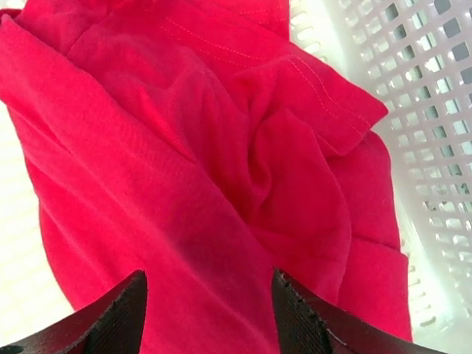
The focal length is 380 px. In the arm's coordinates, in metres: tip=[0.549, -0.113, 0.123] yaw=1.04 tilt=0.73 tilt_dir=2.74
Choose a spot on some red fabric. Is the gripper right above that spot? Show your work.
Red fabric: at (199, 154)
Going straight down, the gripper lands at: (215, 257)
Error right in the picture: about -0.008 m
Error up in the picture: about 0.046 m
Picture right, in the arm's axes = (cos(yaw), sin(yaw)) = (cos(1.04), sin(1.04)) = (0.506, 0.862)
Picture up, in the arm's axes = (-sin(yaw), cos(yaw)) = (-0.862, 0.506)
Move = error right * picture right + error up * picture up = -0.008 * (0.506, 0.862) + 0.046 * (-0.862, 0.506) = (-0.044, 0.016) m
New position = tip + move = (0.549, -0.113) + (-0.044, 0.016) = (0.505, -0.097) m
Length of the move = sqrt((-0.044)^2 + 0.016^2) = 0.047 m
Lined up (within 0.02 m)? 0.047 >= 0.02, so no
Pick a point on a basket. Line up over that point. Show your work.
Basket: at (429, 48)
Going straight down, the gripper lands at: (215, 257)
Error right in the picture: about 0.097 m
Error up in the picture: about 0.095 m
Picture right, in the arm's axes = (cos(yaw), sin(yaw)) = (cos(1.04), sin(1.04)) = (0.506, 0.862)
Picture up, in the arm's axes = (-sin(yaw), cos(yaw)) = (-0.862, 0.506)
Move = error right * picture right + error up * picture up = 0.097 * (0.506, 0.862) + 0.095 * (-0.862, 0.506) = (-0.033, 0.132) m
New position = tip + move = (0.549, -0.113) + (-0.033, 0.132) = (0.516, 0.019) m
Length of the move = sqrt((-0.033)^2 + 0.132^2) = 0.136 m
Lined up before moving (within 0.02 m)? 0.136 >= 0.02, so no
